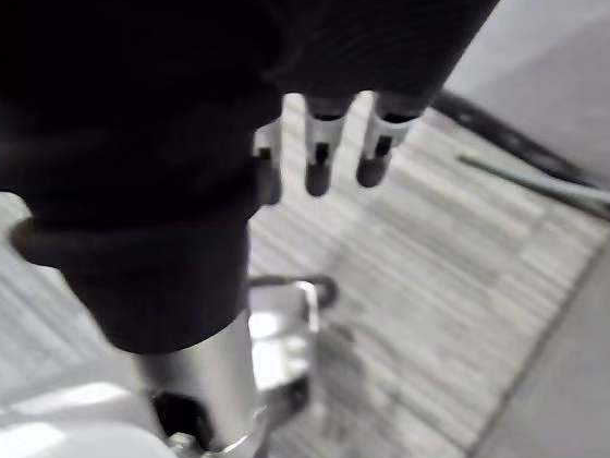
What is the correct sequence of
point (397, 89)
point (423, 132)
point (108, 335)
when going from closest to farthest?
point (397, 89) < point (108, 335) < point (423, 132)

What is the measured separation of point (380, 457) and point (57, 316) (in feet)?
2.14

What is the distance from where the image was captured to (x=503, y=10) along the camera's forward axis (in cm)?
44.6

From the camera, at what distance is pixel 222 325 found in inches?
5.49

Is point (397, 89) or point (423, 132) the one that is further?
point (423, 132)

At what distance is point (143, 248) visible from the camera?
7.1 centimetres

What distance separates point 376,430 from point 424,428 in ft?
0.26

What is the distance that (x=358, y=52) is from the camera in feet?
0.22

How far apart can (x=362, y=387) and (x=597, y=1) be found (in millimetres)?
605

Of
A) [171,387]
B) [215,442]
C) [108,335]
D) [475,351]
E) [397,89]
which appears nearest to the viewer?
[397,89]

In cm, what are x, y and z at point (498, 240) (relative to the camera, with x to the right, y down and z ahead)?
(34.6, 2.1, 60.7)

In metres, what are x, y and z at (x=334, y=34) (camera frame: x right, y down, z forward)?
(0.005, -0.036, 0.063)

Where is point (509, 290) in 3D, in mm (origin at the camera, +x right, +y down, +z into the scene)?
(354, 107, 586)

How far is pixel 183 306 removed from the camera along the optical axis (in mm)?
123

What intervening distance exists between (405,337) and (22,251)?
59.3cm

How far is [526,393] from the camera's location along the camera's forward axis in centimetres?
54.6

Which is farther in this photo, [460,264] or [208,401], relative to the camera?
[460,264]

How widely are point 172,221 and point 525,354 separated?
66.4cm

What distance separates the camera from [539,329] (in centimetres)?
56.8

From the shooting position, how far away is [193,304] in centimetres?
12.4

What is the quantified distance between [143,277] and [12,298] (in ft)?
2.56

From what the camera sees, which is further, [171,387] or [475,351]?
[475,351]

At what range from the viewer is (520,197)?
2.039 feet
